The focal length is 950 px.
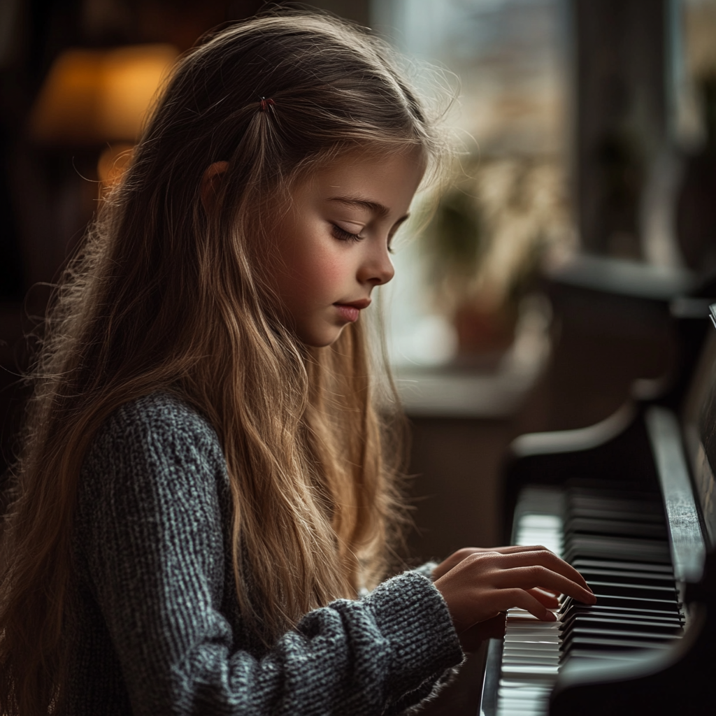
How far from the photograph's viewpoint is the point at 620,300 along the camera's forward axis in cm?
249

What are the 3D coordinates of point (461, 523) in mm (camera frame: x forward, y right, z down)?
(3082, 335, 534)

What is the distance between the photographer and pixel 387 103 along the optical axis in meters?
1.10

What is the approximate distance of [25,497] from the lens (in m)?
1.07

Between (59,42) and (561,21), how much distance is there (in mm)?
1694

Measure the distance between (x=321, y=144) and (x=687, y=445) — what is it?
2.46 ft

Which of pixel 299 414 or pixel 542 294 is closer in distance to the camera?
pixel 299 414

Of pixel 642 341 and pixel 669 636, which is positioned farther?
pixel 642 341

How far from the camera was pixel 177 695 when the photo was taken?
0.81 meters

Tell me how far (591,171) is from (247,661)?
2633 millimetres

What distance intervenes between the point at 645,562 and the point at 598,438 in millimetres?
536

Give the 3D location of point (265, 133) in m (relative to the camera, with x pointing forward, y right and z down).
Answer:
(1.04, -0.10, -0.24)

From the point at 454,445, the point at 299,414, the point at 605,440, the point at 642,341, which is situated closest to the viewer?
the point at 299,414

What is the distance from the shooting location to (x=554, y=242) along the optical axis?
3.30m

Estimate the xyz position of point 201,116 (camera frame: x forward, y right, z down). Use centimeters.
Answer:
(106, -17, -27)

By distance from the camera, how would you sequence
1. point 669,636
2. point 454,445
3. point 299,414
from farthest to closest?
point 454,445 > point 299,414 > point 669,636

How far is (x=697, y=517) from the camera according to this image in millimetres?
1073

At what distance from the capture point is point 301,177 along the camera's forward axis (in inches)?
40.9

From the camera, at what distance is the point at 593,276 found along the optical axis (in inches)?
105

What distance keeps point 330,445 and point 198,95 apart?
18.1 inches

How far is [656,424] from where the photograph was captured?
1611 mm

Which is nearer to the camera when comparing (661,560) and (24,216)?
(661,560)

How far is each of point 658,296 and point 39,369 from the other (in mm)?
1630
